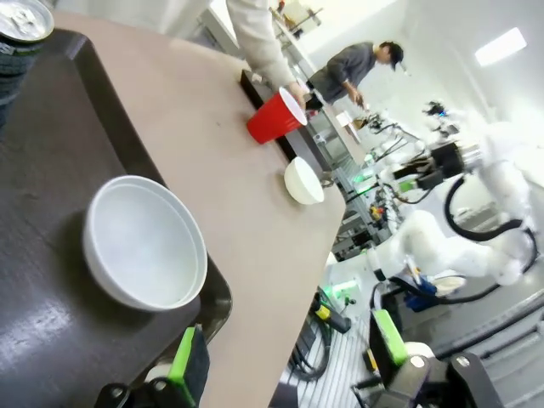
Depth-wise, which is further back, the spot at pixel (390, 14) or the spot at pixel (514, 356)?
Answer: the spot at pixel (390, 14)
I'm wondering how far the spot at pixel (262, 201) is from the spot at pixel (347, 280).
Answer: 52.0 cm
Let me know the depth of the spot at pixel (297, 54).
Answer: 311.7 cm
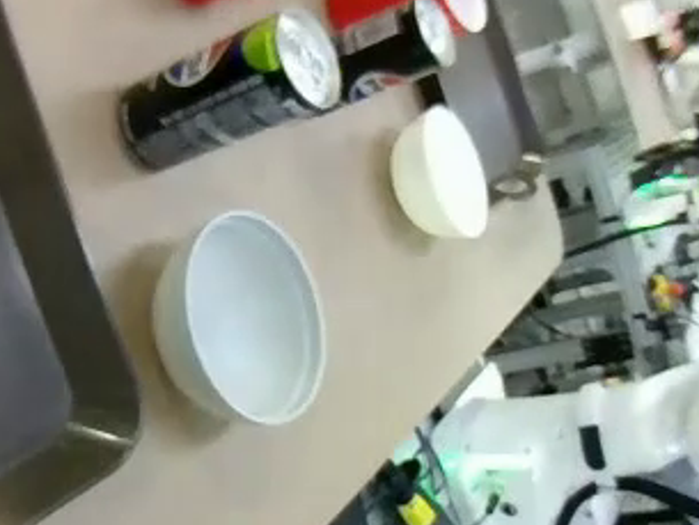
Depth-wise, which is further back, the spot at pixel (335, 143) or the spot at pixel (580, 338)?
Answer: the spot at pixel (580, 338)
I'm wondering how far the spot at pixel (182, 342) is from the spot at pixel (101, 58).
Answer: 17.0 cm
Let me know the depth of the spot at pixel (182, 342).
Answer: 38.1 cm
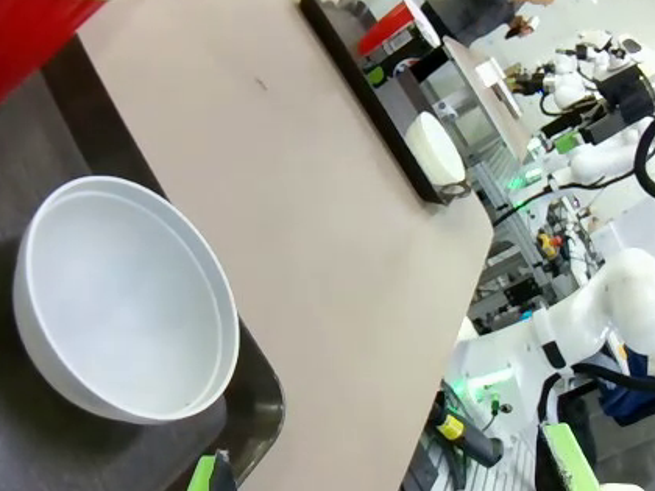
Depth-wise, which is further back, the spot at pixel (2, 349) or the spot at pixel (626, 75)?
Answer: the spot at pixel (626, 75)
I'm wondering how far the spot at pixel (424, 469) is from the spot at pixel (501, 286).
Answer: 218.6 cm
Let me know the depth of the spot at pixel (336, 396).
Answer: 40.2 cm
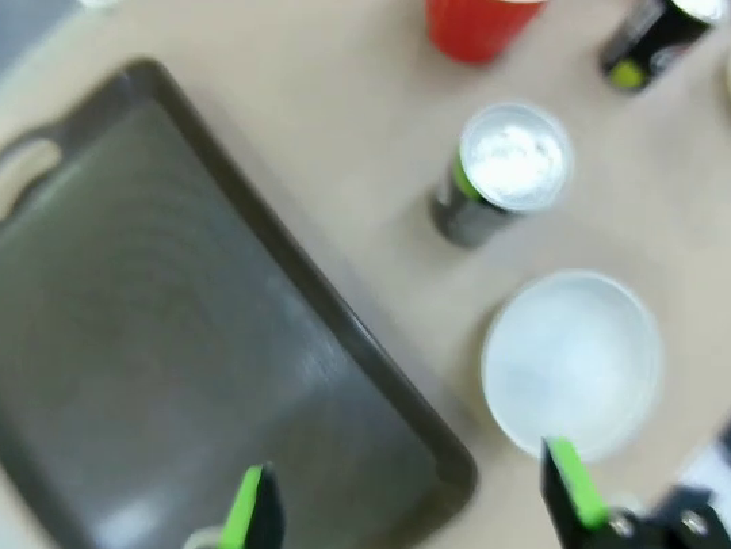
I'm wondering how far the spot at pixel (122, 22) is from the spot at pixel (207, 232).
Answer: 21.1 cm
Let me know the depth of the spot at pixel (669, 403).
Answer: 30.7 cm
